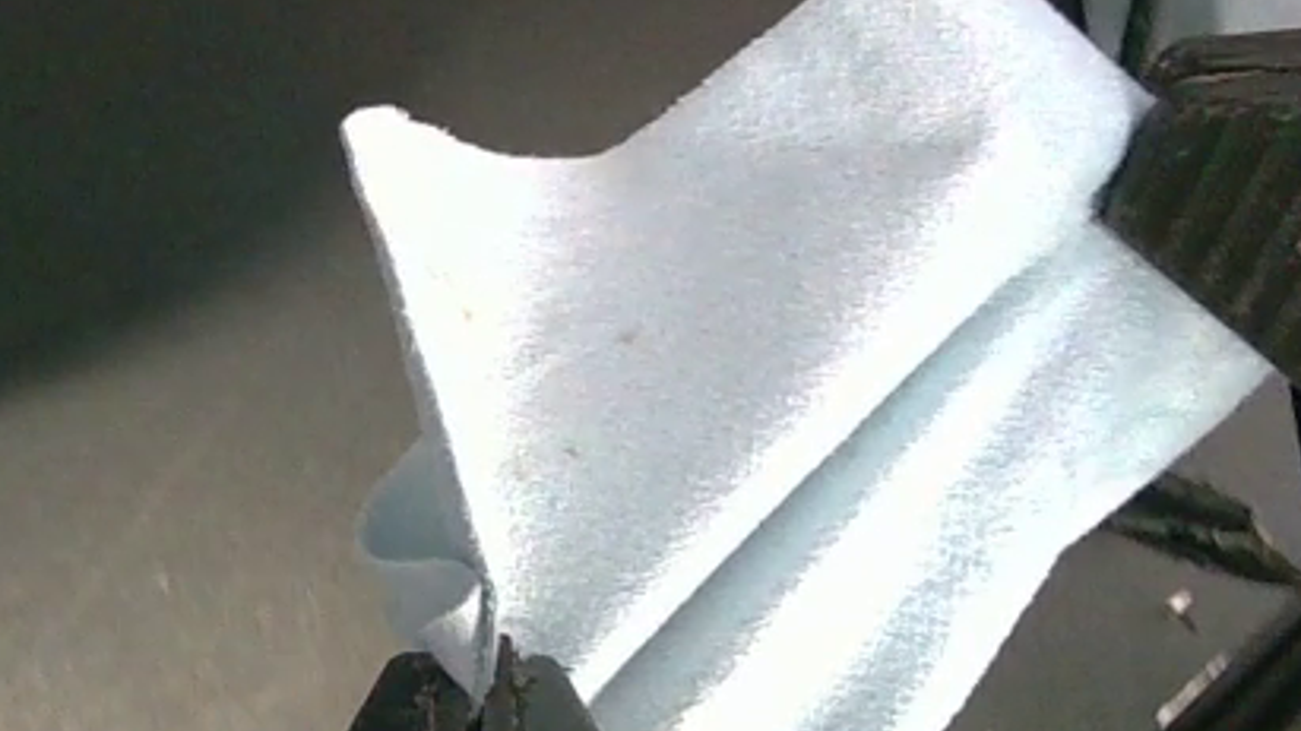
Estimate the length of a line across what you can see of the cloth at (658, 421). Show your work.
Actual span ~ 7.5 cm
Opposite edges: (440, 660), (1043, 1)
Apparent span = sqrt((1043 - 440)**2 + (660 - 1)**2) = 893 px
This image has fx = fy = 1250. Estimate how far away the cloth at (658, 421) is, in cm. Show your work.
Depth = focal length * actual span / apparent span = 1250 * 7.5 / 893 = 10.5 cm
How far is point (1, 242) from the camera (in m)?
0.15
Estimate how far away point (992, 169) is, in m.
0.10
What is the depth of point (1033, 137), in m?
0.10
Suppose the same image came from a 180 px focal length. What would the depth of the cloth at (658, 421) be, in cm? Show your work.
Depth = focal length * actual span / apparent span = 180 * 7.5 / 893 = 1.5 cm
